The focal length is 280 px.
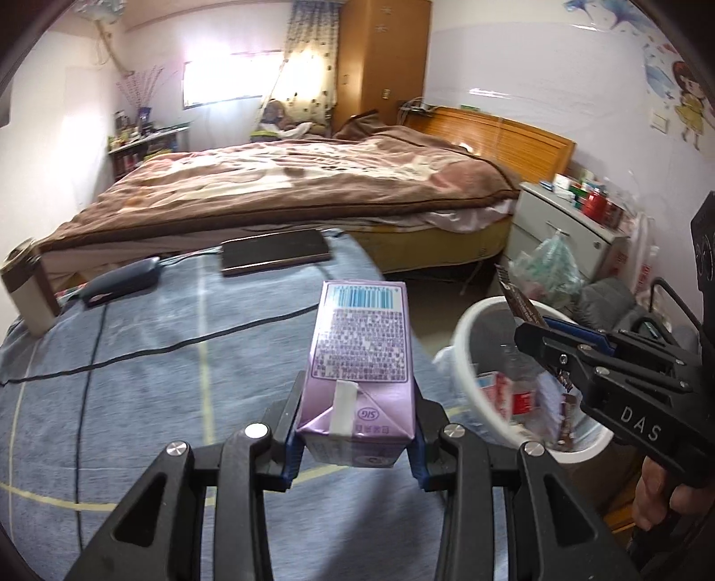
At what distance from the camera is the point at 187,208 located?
599 millimetres

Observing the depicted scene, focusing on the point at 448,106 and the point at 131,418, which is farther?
the point at 448,106

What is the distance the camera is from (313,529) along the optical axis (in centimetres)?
13.5

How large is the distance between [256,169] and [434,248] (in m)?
0.77

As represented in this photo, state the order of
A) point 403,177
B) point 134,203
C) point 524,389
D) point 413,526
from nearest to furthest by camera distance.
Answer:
1. point 413,526
2. point 524,389
3. point 134,203
4. point 403,177

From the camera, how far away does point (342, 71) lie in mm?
1805

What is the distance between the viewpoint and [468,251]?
0.91 m

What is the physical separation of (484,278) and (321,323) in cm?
117.3

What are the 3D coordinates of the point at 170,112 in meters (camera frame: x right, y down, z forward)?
(-1.739, -1.854, 1.656)

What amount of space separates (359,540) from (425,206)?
836mm

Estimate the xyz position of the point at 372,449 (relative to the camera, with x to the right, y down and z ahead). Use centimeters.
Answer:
(0.6, 4.5, 8.1)

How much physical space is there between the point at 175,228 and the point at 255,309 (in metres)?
0.46

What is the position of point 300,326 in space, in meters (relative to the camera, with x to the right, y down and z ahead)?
(-0.054, 0.018, 0.273)

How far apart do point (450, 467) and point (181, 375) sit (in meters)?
0.24

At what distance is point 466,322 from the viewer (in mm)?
292

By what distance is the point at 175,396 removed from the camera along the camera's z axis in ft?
0.65

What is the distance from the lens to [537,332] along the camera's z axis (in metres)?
0.13

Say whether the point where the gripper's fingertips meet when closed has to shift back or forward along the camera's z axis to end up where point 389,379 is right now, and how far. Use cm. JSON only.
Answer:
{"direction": "back", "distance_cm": 4.3}

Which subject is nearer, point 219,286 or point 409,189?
point 219,286

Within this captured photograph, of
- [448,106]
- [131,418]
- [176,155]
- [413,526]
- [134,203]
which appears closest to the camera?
[413,526]

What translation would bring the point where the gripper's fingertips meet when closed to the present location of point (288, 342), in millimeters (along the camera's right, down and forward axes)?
(-63, -3, 126)

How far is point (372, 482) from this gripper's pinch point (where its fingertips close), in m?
0.09

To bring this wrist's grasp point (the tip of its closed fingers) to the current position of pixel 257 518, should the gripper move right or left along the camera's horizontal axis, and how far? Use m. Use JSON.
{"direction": "left", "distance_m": 0.021}

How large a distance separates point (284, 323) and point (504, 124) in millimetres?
1572

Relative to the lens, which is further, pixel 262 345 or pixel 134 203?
pixel 134 203

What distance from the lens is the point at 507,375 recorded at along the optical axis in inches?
12.81

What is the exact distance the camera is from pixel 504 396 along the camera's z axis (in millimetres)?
295
